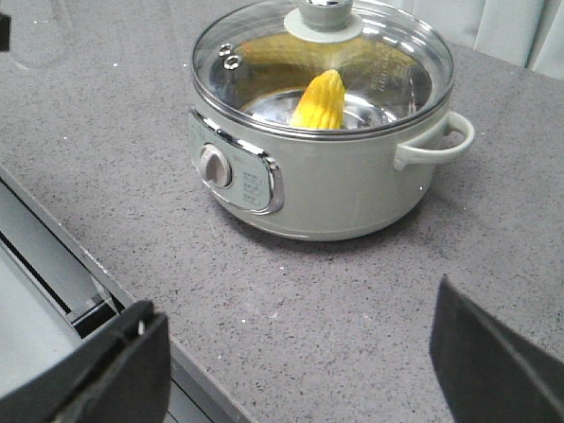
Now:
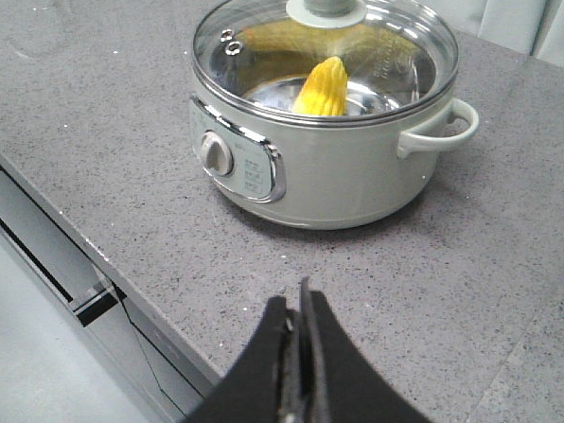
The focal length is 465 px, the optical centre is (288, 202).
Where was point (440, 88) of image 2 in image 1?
[436, 101]
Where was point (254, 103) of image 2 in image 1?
[252, 116]
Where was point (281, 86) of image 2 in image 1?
[279, 99]
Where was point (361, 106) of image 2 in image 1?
[359, 118]
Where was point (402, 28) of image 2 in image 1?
[399, 42]
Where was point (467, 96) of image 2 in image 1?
[464, 108]
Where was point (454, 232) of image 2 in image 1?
[451, 243]
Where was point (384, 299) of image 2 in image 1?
[382, 311]
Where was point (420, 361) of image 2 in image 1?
[419, 373]
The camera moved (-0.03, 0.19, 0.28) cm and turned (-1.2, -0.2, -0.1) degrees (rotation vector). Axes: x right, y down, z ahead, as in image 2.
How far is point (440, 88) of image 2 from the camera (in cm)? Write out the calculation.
In image 1: (436, 101)
Lens distortion: small
With the camera's turn undone = (436, 101) rotated by (1.2, 0.2, 0.1) degrees = (439, 91)
Parallax in y = 91 - 88 = 3 px, too small to triangulate
Depth ≈ 36.9 cm
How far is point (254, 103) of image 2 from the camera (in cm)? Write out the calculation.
In image 1: (252, 116)
Lens distortion: small
With the camera's turn undone = (252, 116) rotated by (1.2, 0.2, 0.1) degrees = (254, 106)
Parallax in y = 106 - 103 = 3 px, too small to triangulate
Depth ≈ 35.1 cm
